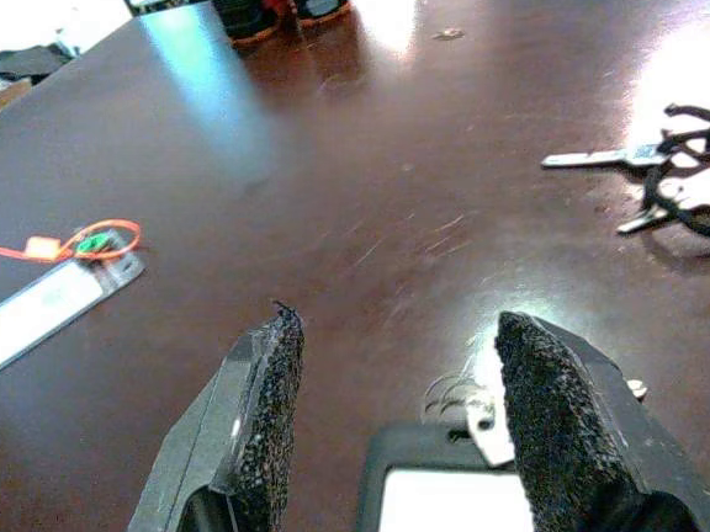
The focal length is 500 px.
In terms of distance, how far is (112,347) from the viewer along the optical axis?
0.24m

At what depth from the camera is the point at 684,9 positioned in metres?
0.33

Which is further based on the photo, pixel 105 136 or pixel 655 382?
pixel 105 136

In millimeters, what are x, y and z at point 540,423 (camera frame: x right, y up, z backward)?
(34, -28, -89)

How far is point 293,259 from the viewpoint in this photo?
254mm

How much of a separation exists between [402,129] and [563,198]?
12.3cm

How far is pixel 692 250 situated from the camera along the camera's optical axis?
0.19 meters

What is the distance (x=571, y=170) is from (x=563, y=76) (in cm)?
10.1

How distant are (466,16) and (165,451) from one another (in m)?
0.45

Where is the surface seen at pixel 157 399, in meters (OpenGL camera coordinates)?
(-0.084, -0.057, -0.212)

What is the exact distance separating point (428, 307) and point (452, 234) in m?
0.04

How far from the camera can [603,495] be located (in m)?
0.07

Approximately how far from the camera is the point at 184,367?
0.22 metres

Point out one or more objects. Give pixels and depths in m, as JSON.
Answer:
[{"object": "black-framed card holder", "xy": [455, 505], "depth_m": 0.145}, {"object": "keys", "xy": [689, 185], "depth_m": 0.212}]

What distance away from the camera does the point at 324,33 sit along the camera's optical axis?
1.626 ft

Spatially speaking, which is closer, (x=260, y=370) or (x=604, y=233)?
(x=260, y=370)

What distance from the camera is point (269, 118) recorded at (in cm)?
38.6
